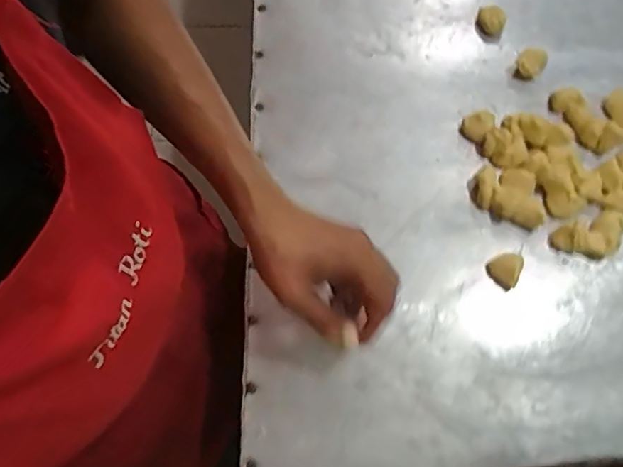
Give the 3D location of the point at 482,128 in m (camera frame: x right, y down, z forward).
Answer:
(0.191, -0.117, 0.605)

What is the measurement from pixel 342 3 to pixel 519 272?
15.57 inches

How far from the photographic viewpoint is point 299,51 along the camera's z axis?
672mm

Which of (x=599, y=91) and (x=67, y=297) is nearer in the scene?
(x=67, y=297)

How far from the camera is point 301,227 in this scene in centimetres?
44.0

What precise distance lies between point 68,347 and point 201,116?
218 mm

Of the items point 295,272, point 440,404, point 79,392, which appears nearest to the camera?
point 79,392

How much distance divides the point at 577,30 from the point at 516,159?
215 mm

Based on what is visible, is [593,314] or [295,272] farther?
[593,314]

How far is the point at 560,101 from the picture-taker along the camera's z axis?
0.626 meters

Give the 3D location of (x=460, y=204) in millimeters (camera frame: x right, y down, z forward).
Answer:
(166, -32, 603)

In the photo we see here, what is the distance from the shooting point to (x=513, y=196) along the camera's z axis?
1.907ft

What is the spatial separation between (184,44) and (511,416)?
1.498ft

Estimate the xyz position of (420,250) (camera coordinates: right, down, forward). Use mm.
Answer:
(117, 19, 584)

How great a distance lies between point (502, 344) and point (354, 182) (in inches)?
9.27

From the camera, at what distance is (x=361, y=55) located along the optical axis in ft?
2.186

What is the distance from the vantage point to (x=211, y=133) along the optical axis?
438 millimetres

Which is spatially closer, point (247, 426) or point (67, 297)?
point (67, 297)

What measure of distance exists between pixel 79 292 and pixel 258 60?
0.447m

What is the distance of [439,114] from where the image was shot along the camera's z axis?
2.082 ft

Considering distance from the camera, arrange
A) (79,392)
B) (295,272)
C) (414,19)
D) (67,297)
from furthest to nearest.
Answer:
(414,19)
(295,272)
(79,392)
(67,297)

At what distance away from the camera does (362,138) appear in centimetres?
63.5

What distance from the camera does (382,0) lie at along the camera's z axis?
684 millimetres
